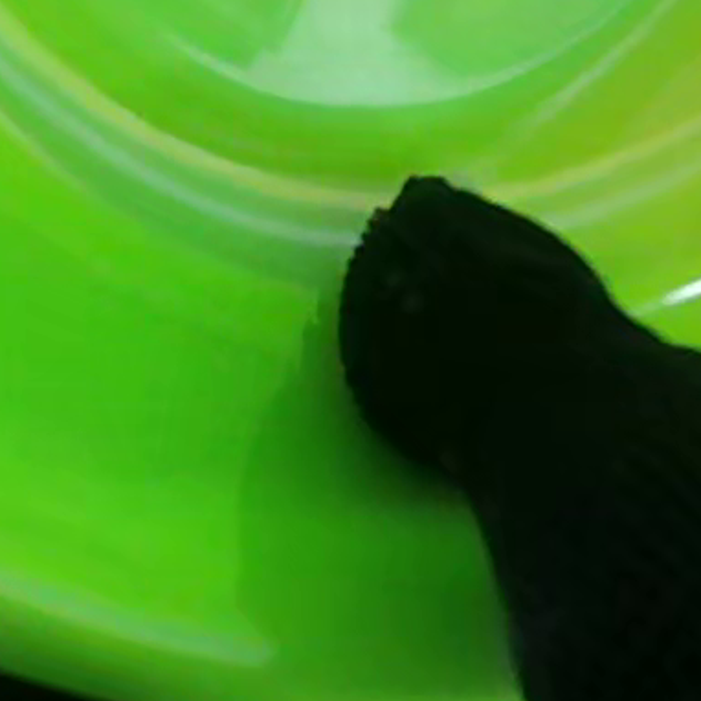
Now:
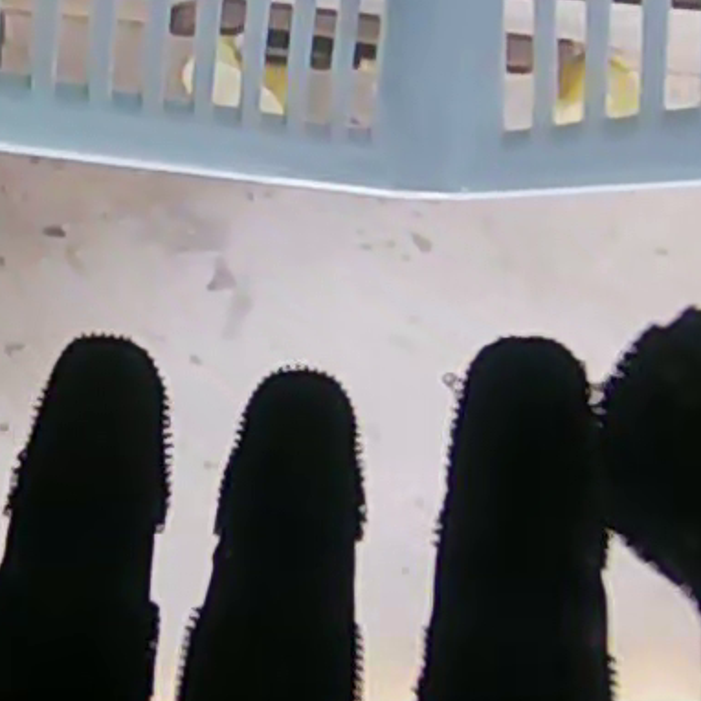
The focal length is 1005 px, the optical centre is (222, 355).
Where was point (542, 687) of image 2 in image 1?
on the gripper
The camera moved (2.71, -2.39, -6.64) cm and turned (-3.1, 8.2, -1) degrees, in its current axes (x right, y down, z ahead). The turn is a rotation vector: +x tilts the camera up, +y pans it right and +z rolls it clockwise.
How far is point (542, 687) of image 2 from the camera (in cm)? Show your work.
Same point in image 1: it moves with the camera, so can't triangulate
Estimated depth: about 10.1 cm
